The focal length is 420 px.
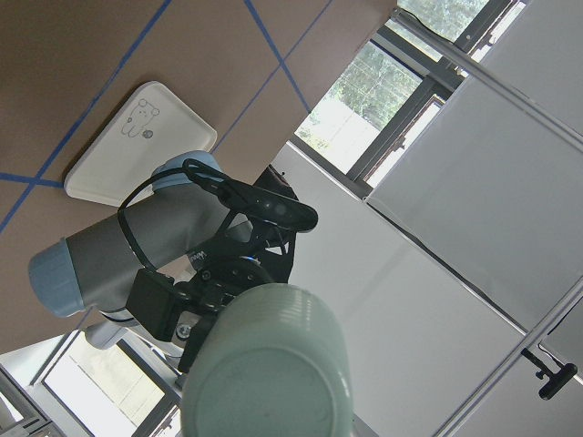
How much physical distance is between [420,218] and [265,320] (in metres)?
2.265

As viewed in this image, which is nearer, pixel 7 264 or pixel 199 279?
pixel 199 279

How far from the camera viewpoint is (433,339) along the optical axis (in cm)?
230.3

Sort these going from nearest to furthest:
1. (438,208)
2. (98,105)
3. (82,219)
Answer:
(98,105)
(82,219)
(438,208)

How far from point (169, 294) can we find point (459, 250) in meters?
2.240

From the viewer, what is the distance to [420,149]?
2.313 metres

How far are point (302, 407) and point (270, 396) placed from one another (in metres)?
0.015

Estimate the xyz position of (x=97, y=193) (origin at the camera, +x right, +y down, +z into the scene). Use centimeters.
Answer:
(-32.8, -4.5, 71.4)

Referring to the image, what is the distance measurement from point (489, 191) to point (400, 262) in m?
0.599

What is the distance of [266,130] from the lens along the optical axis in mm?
1133

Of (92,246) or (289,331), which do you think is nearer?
(289,331)

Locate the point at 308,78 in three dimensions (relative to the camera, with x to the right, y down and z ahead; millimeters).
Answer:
(44, -374, 1115)

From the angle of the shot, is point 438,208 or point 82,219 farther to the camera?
point 438,208

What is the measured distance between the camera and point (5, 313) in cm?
74.6

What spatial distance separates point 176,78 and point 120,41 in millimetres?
145

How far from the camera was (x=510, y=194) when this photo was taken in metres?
2.212

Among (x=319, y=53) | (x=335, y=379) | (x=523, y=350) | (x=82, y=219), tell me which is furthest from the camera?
(x=523, y=350)

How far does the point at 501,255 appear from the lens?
2.254 meters

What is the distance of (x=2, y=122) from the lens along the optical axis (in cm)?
48.1

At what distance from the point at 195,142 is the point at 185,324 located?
616 mm

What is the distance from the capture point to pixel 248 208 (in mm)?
371

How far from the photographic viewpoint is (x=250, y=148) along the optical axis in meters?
1.132

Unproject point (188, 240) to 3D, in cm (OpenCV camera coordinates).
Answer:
(-11.4, 2.3, 46.8)
